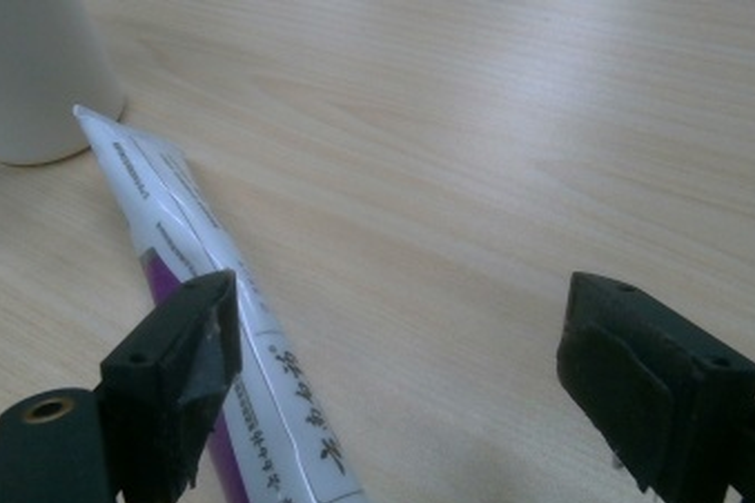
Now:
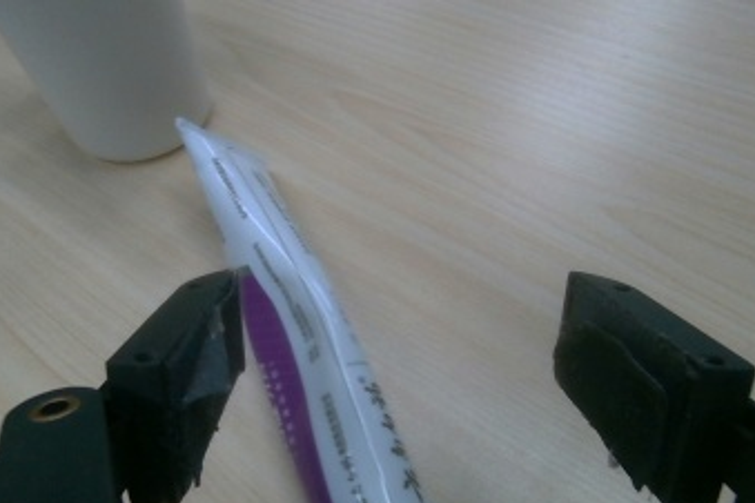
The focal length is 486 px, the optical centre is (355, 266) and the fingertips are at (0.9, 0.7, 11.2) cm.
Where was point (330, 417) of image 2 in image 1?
[239, 391]
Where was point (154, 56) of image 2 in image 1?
[47, 46]
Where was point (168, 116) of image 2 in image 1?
[64, 106]
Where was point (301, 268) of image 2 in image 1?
[208, 244]
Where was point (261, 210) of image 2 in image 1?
[165, 189]
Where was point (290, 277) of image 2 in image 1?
[197, 254]
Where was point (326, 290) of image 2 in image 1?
[234, 262]
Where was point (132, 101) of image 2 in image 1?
[28, 95]
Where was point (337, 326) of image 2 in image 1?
[247, 298]
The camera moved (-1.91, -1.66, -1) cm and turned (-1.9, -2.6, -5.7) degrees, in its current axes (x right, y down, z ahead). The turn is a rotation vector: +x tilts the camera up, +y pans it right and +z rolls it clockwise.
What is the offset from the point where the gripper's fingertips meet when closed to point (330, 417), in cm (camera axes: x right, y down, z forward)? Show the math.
In image 1: (239, 391)
Lens distortion: small
Corrected for the turn = (239, 391) rotated by (1.9, 2.6, 5.7) degrees = (252, 362)
Disparity in x = 252 - 330 = -78 px
Pixels from centre = 252 - 355 = -103 px
Depth = (focal length * move right - pixels from centre * move ahead) / disparity = (486 * (-1.91) - (-103) * (-1)) / (-78) = (-928.26 - 103) / (-78) = -1031.26 / (-78) = 13.2 cm
Right of the camera = (x - centre x) * depth / focal length = (330 - 355) * 13.2 / 486 = -0.7 cm
Down from the camera = (y - centre y) * depth / focal length = (417 - 266) * 13.2 / 486 = 4.1 cm
Offset = (right, down, depth) - fingertips = (-0.7, 4.1, 13.2) - (0.9, 0.7, 11.2) = (-1.6, 3.4, 2.0) cm
Between the fingers? no
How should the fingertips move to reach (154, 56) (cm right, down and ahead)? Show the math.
In image 1: (47, 46)
Lens distortion: small
Corrected for the turn = (47, 46) rotated by (1.9, 2.6, 5.7) degrees = (96, 4)
Disparity in x = 96 - 154 = -58 px
Pixels from centre = 96 - 355 = -259 px
Depth = (focal length * move right - pixels from centre * move ahead) / disparity = (486 * (-1.91) - (-259) * (-1)) / (-58) = (-928.26 - 259) / (-58) = -1187.26 / (-58) = 20.5 cm
Right of the camera = (x - centre x) * depth / focal length = (154 - 355) * 20.5 / 486 = -8.5 cm
Down from the camera = (y - centre y) * depth / focal length = (56 - 266) * 20.5 / 486 = -8.9 cm
Offset = (right, down, depth) - fingertips = (-8.5, -8.9, 20.5) - (0.9, 0.7, 11.2) = (-9.4, -9.6, 9.3) cm
Between the fingers? no
